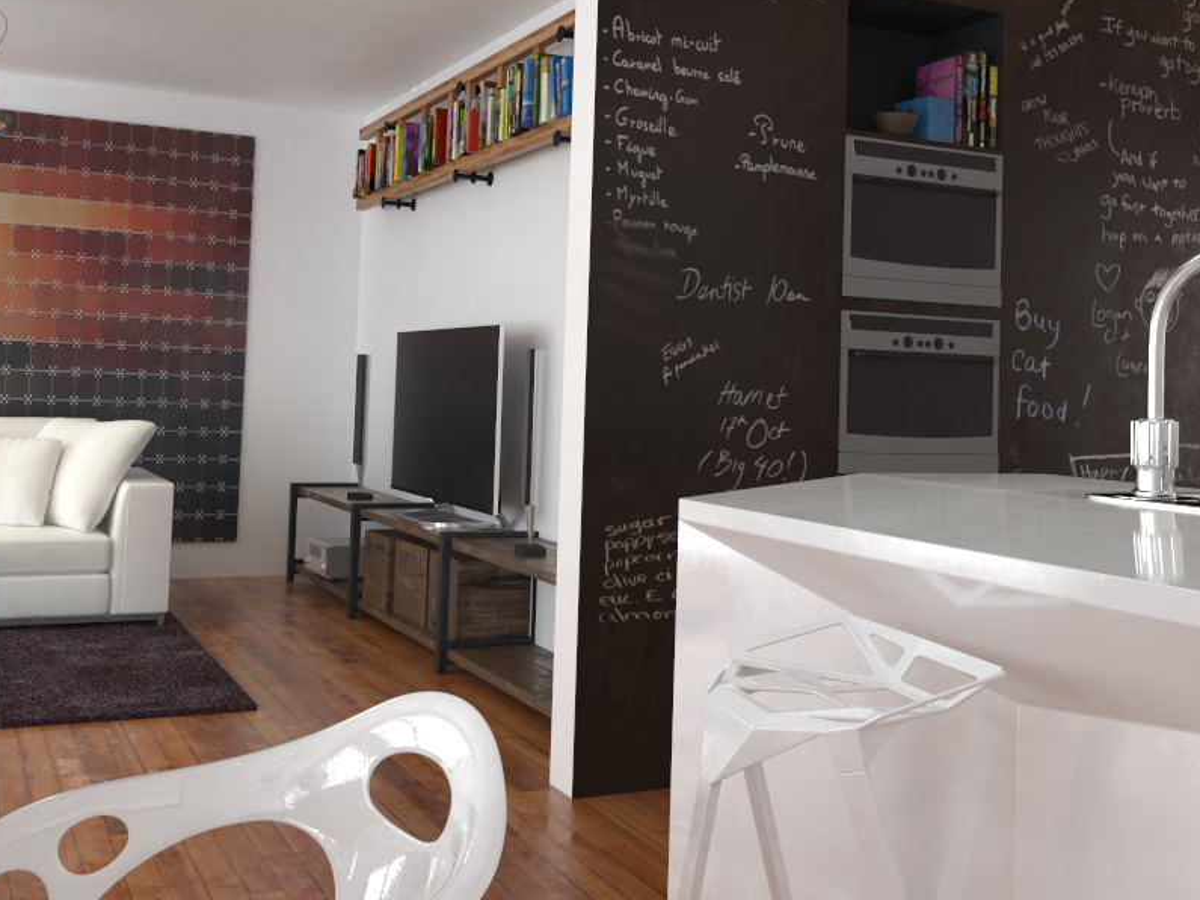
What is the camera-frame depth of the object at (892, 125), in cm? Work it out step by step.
Opposite edges: (873, 122), (916, 122)
Actual size across the line of sight ≈ 12.8 cm
Apparent size = 916 − 873 = 43 px
Focal length ≈ 1340 px
Distance = focal length × actual size ÷ apparent size = 1340 × 12.8 ÷ 43 = 398.9 cm
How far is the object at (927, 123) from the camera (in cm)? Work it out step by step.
Opposite edges: (895, 108), (954, 108)
Actual size across the line of sight ≈ 17.9 cm
Apparent size = 954 − 895 = 59 px
Distance = focal length × actual size ÷ apparent size = 1340 × 17.9 ÷ 59 = 406.5 cm
